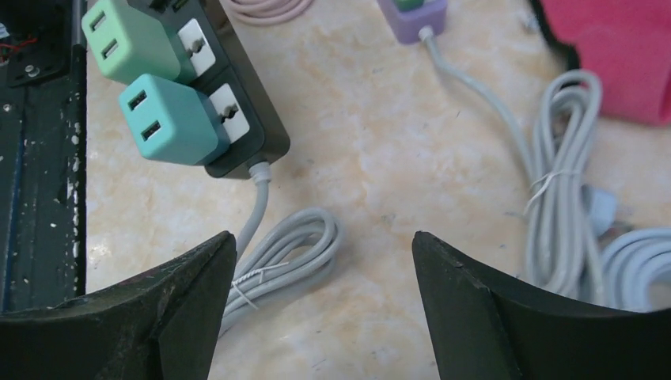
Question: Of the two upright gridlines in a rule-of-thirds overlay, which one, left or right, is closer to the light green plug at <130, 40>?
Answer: left

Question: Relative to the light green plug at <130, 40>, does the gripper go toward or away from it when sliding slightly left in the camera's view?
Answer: toward

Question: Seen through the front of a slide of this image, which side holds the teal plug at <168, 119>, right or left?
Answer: left

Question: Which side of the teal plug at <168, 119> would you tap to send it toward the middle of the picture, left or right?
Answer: left

